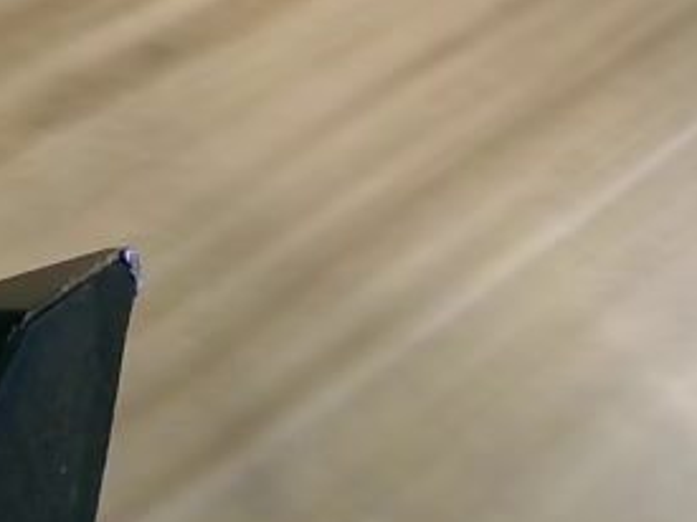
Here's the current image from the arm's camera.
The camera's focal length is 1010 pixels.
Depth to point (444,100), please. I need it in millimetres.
243
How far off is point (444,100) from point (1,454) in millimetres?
186
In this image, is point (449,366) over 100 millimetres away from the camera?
yes
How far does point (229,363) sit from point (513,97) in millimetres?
98
